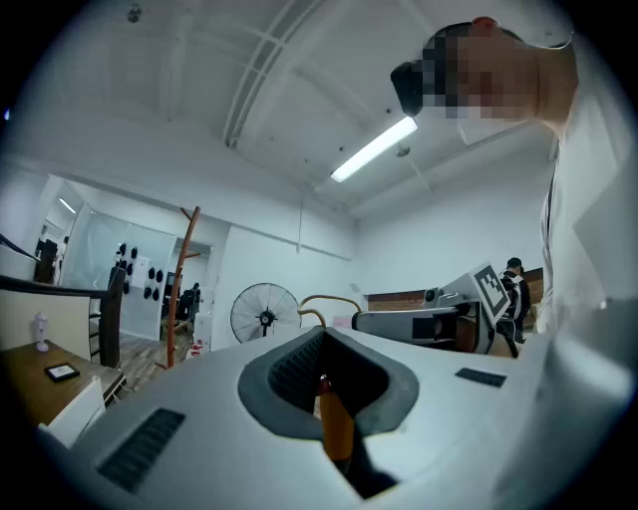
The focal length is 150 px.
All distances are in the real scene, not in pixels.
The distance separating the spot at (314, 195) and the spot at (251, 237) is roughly 4.8 ft.
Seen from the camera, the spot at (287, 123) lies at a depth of 5.5 ft.
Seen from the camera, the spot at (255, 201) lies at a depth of 6.8 ft.
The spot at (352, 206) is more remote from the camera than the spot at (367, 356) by 9.5 ft.
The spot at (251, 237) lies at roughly 6.4 ft from the camera.
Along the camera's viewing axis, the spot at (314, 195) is 9.2 ft out.
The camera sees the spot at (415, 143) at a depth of 5.4 ft.
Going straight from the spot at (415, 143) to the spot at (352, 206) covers 5.3 ft.
